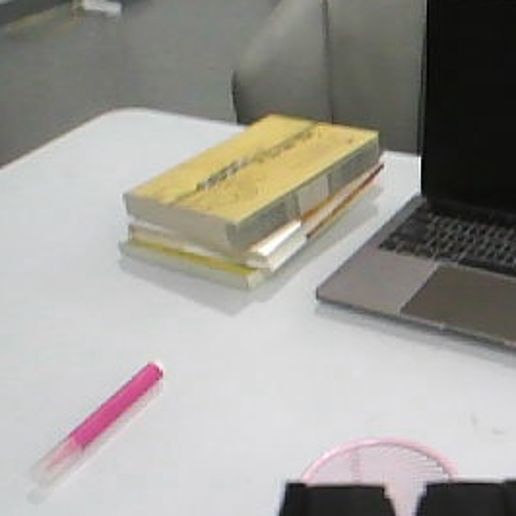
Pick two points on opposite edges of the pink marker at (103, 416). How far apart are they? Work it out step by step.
Actual span: about 12.5 cm
Opposite edges: (36, 484), (156, 363)
Span in the image = sqrt((156 - 36)^2 + (484 - 363)^2) = 170 px
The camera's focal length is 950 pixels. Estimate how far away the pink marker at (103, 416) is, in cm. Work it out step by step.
Depth = focal length * actual span / span in the image = 950 * 12.5 / 170 = 69.9 cm
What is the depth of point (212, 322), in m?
0.809
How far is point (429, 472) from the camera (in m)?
0.524
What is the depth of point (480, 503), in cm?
11.0
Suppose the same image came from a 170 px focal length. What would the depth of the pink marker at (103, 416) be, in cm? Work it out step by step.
Depth = focal length * actual span / span in the image = 170 * 12.5 / 170 = 12.5 cm
